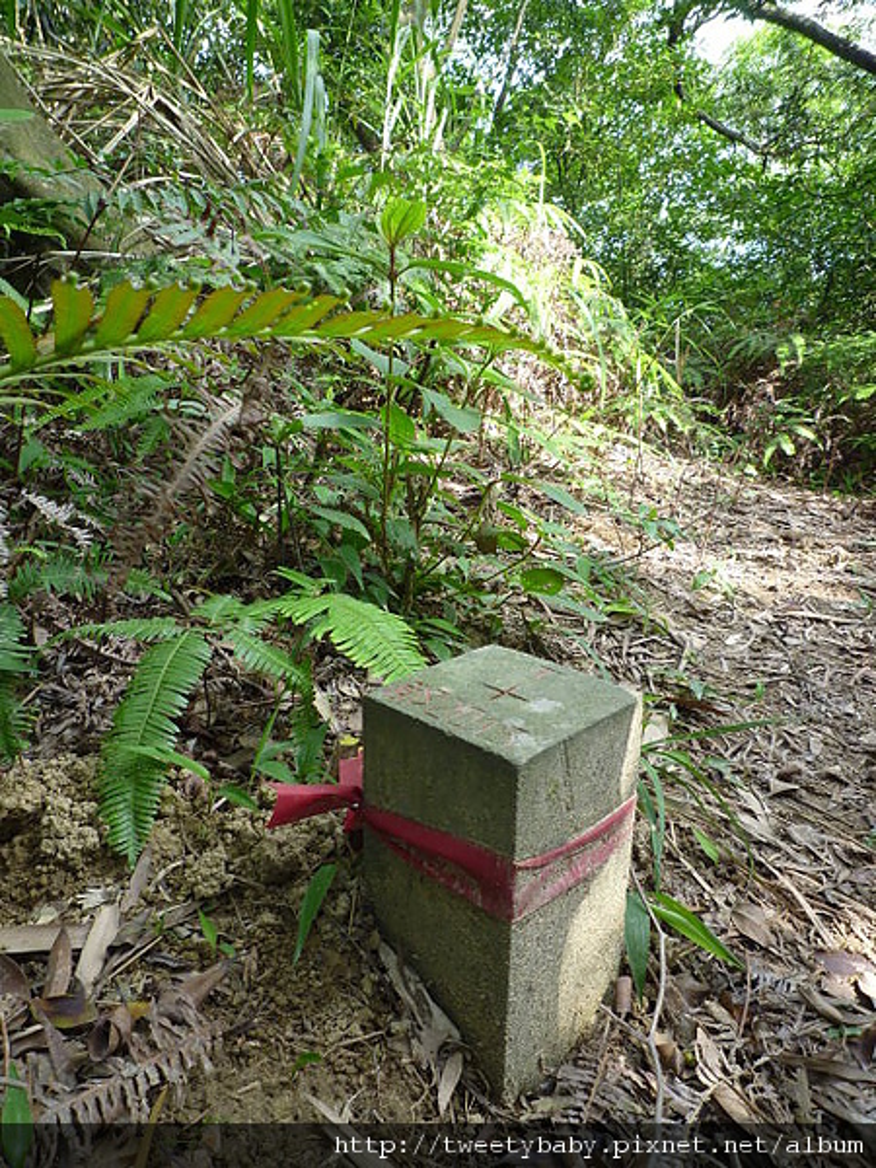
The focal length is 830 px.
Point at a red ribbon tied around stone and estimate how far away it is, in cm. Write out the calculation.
Pixel: (456, 853)
Edge pixels: (277, 803), (588, 876)
Apparent size = sqrt((588 - 277)^2 + (876 - 803)^2) = 319 px
Physical size: about 20.1 cm
Depth = focal length * physical size / apparent size = 830 * 20.1 / 319 = 52.3 cm
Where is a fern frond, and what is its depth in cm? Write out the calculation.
Pixel: (146, 738)
Edge pixels: (113, 847), (182, 633)
Apparent size = sqrt((182 - 113)^2 + (847 - 633)^2) = 225 px
Physical size: about 14.8 cm
Depth = focal length * physical size / apparent size = 830 * 14.8 / 225 = 54.6 cm
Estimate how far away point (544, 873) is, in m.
0.506
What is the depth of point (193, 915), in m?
0.588
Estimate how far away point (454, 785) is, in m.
0.505
